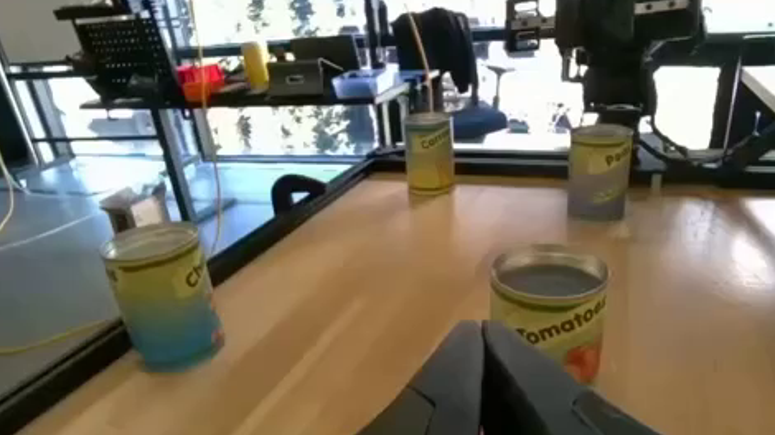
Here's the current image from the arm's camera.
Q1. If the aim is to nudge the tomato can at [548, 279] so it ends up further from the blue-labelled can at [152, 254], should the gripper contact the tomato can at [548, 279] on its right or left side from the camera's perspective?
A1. Left.

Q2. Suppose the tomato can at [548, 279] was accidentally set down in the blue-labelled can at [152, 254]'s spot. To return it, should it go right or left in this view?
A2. Right.

